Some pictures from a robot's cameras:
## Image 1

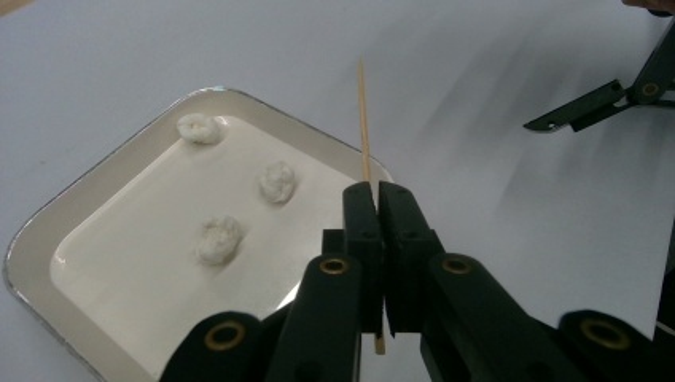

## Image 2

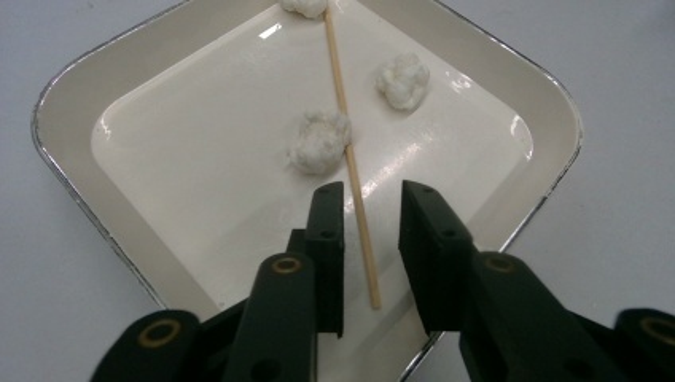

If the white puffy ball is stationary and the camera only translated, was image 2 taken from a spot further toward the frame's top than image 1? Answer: no
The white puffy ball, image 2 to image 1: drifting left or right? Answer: left
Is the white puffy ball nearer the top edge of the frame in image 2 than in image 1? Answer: yes
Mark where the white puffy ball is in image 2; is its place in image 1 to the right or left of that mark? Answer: left
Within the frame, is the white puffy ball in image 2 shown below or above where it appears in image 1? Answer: above
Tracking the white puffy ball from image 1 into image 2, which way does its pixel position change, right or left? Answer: right
